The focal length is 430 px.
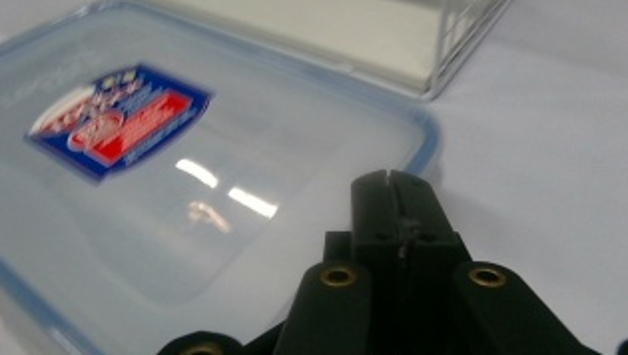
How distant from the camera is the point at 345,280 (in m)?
0.07

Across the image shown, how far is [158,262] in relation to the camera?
0.626 ft

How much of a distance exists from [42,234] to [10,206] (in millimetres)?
25

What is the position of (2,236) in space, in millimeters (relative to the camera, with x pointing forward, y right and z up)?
(204, -140, -27)

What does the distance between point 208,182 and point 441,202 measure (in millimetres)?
113

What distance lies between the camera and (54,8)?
37.4 centimetres

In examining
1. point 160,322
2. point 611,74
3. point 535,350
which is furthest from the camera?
point 611,74

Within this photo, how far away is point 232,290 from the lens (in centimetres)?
18.1

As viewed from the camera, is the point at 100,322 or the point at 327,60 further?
the point at 327,60

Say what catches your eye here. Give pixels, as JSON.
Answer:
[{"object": "lid", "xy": [122, 168]}]

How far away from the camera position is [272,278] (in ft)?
0.60

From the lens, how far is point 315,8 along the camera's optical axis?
312 mm

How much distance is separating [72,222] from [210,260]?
69 mm

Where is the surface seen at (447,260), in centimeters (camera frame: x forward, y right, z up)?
(7.5, 2.4, -1.5)

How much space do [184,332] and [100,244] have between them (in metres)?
0.06

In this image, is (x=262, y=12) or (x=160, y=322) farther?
(x=262, y=12)

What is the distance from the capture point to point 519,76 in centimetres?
26.8

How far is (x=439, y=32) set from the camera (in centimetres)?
24.3
